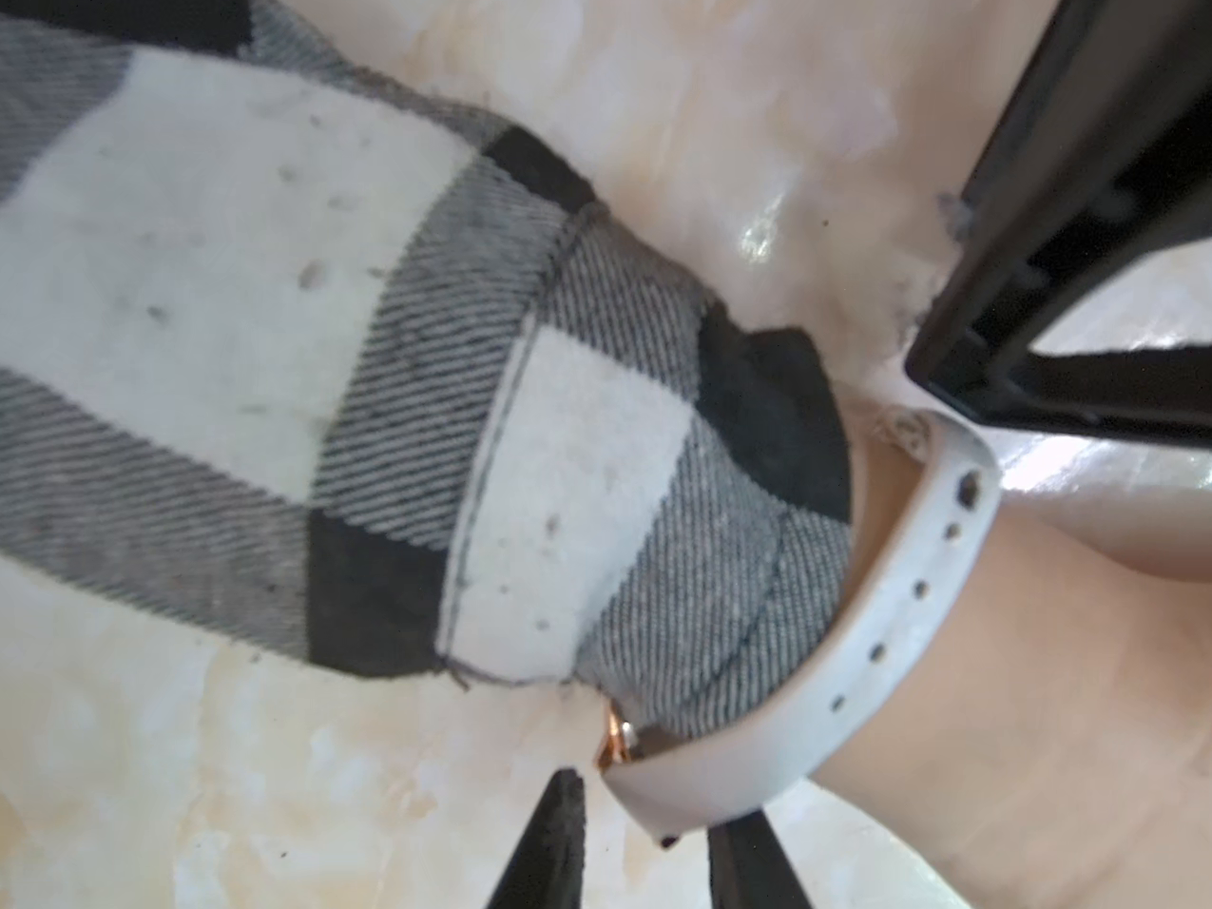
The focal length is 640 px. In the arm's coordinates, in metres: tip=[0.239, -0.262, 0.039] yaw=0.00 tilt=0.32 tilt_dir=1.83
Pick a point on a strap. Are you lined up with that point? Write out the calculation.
Strap: at (715, 778)
Where the gripper would land: (665, 697)
Gap right in the image: about 0.008 m
Gap up in the image: about 0.017 m (as if seen from straight overhead; perspective puts the point's pixel below the landing spot)
Image right, in the arm's axes = (cos(yaw), sin(yaw)) = (cos(0.00), sin(0.00)) = (1.000, 0.000)
Image up, in the arm's axes = (-sin(yaw), cos(yaw)) = (0.000, 1.000)
Move = gap right * image right + gap up * image up = 0.008 * (1.000, 0.000) + 0.017 * (0.000, 1.000) = (0.008, 0.017) m
Goal = tip + move = (0.239, -0.262) + (0.008, 0.017) = (0.247, -0.245) m
Length of the move = sqrt(0.008^2 + 0.017^2) = 0.019 m
Lined up (within 0.02 m)? 0.019 < 0.02, so yes
